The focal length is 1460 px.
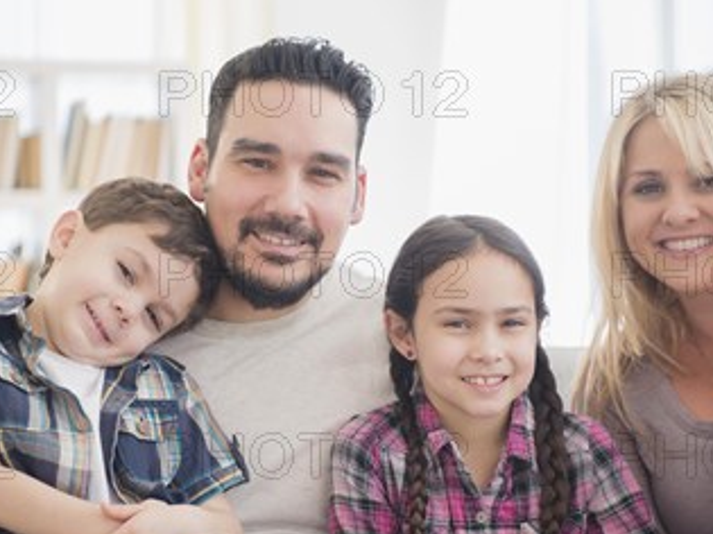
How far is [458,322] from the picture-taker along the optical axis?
1793 millimetres

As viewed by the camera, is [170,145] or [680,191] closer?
[680,191]

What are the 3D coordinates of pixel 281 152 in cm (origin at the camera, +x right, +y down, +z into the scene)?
(-10, -15, 191)

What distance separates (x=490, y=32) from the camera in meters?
5.06

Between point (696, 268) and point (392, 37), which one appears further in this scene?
point (392, 37)

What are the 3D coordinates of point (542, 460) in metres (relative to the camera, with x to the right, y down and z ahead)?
(0.23, 0.24, 1.79)

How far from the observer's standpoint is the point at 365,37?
5216 millimetres

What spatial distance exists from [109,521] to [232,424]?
28 centimetres

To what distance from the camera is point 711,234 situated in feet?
6.30

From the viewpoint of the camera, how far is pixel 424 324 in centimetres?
182

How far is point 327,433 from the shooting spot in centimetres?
186

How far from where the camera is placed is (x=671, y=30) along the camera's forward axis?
449cm

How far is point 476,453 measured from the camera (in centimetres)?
183

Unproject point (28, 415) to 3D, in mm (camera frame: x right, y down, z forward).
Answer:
(-377, 170, 1673)

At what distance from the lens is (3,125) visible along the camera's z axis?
462 cm

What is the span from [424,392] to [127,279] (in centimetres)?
40

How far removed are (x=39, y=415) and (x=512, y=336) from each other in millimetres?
576

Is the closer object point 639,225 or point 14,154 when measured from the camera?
point 639,225

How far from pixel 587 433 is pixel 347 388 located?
0.32 meters

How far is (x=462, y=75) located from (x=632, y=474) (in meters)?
3.37

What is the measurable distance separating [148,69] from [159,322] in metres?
3.05
